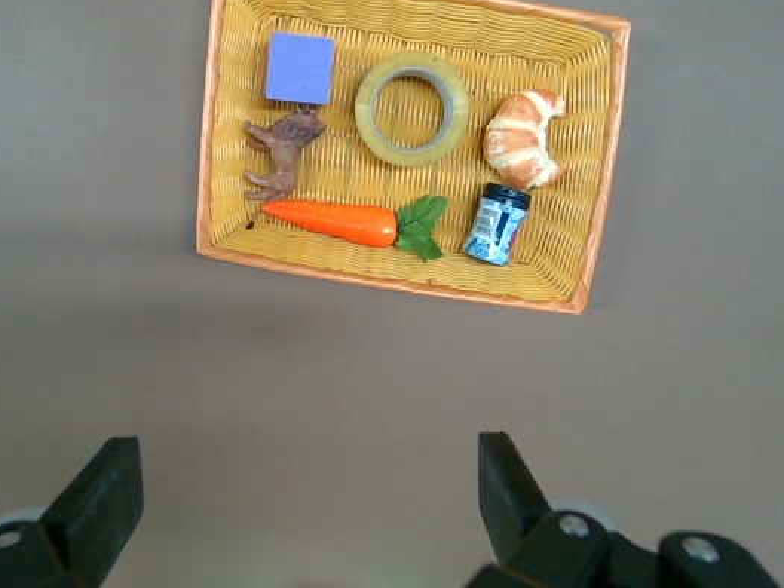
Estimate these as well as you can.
<question>The left gripper takes the basket at <510, 46> and the right gripper takes the tape, both held across their width. Which gripper is opened further, left arm or right arm?
A. right arm
B. left arm</question>
<answer>B</answer>
<question>If the camera can't move and both are equally far away, which of the basket at <510, 46> or the tape would need a more wide-angle setting to fill the picture?
A. the basket
B. the tape</question>
<answer>A</answer>
